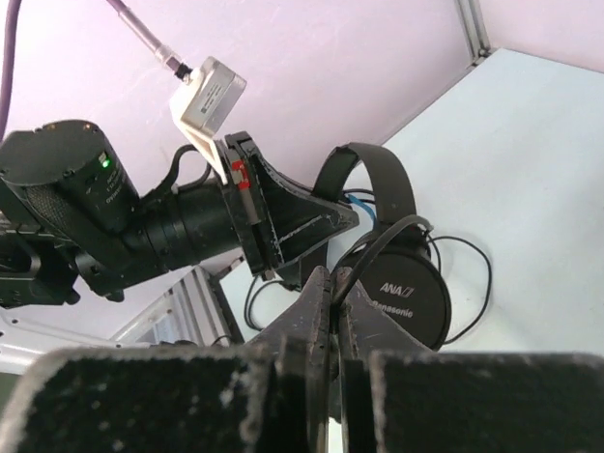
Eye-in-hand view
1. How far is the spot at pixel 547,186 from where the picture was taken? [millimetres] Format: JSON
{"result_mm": 544}
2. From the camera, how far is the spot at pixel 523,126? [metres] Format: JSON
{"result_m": 0.628}
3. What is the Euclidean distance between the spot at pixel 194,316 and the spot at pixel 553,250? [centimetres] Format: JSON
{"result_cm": 58.8}
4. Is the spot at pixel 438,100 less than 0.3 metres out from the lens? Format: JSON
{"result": false}
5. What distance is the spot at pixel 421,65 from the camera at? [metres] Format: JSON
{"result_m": 0.813}
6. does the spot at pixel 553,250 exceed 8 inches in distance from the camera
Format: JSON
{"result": true}
